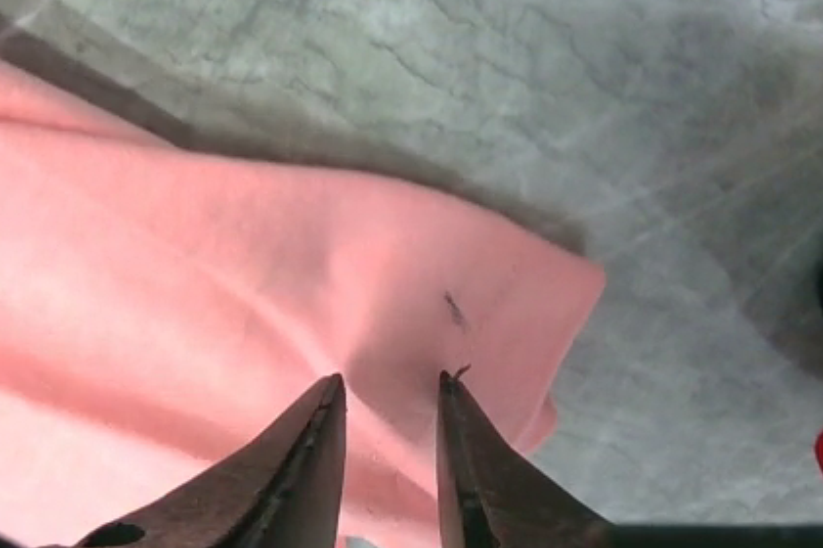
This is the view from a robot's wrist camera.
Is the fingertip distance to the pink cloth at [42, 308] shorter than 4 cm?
Nope
